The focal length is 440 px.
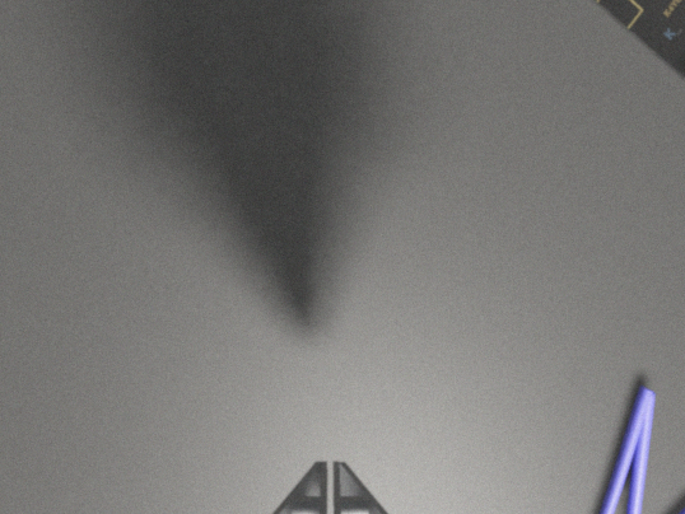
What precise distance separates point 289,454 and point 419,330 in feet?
0.218

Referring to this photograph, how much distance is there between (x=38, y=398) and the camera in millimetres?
149

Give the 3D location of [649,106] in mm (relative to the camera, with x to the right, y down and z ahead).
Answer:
(94, -46, 141)

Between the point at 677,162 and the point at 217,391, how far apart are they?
0.554 ft

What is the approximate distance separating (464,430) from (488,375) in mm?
23

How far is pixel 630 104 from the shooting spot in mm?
141

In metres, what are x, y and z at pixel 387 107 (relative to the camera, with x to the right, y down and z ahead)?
(0.014, -0.045, 0.138)

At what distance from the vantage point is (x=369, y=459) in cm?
15.8

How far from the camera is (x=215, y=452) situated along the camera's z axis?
0.155 meters

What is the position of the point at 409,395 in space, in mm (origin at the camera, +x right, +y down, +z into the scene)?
(24, 50, 154)

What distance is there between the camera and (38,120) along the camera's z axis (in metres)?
0.134

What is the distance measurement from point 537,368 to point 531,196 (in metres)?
0.060

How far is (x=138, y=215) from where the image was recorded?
14.0 cm

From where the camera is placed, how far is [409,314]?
14.9 cm

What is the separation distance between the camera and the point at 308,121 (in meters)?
0.137

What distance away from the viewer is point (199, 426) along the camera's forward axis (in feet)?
0.502
